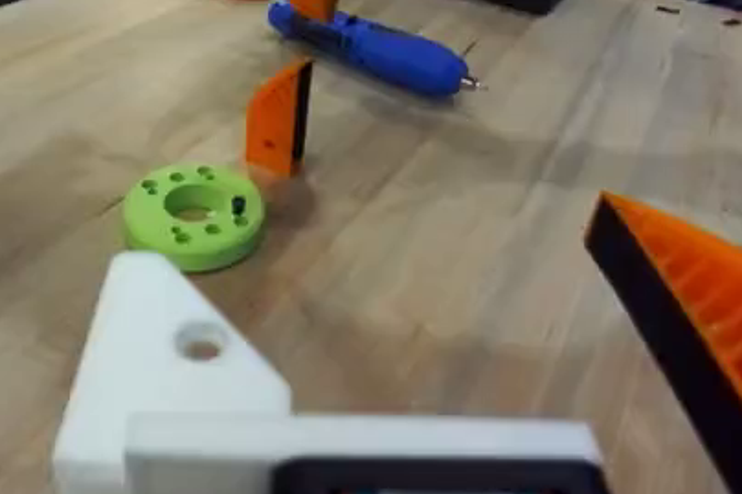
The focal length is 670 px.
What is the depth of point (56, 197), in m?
0.449
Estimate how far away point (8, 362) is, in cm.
34.1
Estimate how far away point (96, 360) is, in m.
0.122
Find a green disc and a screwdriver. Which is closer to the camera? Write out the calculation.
Green disc: pixel (193, 210), depth ≈ 44.0 cm
Screwdriver: pixel (393, 54), depth ≈ 58.3 cm
Comparison: 44.0 < 58.3
Closer to the camera: green disc
